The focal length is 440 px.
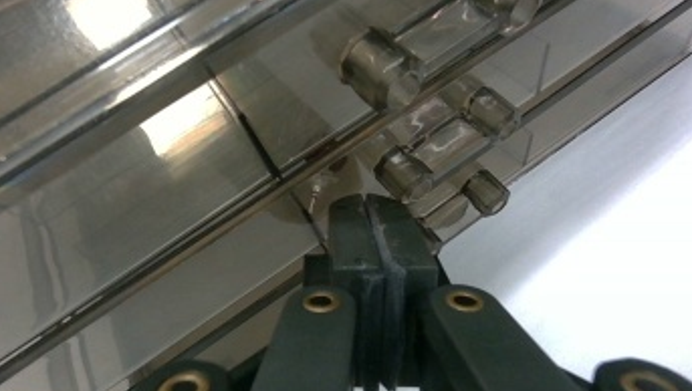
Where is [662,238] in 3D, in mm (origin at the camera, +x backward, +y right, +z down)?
(-138, 98, 13)

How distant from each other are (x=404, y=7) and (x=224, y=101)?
0.03 metres

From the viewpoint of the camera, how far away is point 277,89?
0.07 m

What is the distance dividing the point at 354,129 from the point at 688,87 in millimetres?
146

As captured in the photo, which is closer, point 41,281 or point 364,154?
point 41,281

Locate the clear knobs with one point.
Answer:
(382, 67)

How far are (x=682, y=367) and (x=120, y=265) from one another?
14.3 centimetres

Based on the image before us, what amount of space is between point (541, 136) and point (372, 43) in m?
0.09

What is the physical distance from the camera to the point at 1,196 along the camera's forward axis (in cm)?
5.9

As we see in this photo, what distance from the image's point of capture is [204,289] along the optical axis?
8.7 cm

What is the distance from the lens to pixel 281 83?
72 mm

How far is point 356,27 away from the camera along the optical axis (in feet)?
0.24

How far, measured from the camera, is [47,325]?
8.0 cm

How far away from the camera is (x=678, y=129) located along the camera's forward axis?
156 mm

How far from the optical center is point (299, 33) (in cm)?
6.7

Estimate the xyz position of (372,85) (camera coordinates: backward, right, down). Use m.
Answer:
(-0.072, 0.004, -0.018)

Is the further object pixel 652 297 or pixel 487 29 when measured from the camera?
pixel 652 297

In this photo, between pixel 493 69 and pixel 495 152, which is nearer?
pixel 493 69
